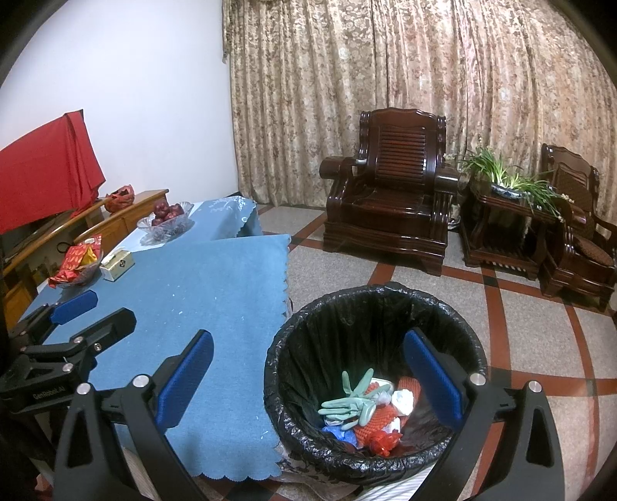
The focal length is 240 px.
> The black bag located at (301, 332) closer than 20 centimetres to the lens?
no
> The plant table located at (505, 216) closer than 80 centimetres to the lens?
no
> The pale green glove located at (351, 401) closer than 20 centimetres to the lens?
no
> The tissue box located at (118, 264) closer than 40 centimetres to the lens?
no
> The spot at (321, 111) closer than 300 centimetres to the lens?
yes
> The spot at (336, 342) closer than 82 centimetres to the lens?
yes
